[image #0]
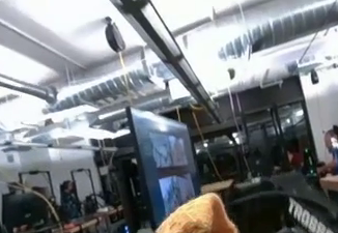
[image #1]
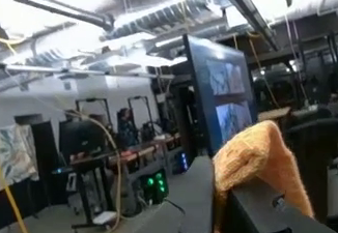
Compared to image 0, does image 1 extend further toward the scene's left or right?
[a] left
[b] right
[a] left
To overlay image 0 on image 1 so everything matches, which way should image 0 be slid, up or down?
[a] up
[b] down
[a] up
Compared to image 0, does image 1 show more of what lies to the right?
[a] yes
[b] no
[b] no
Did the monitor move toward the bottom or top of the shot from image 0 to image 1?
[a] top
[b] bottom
[a] top
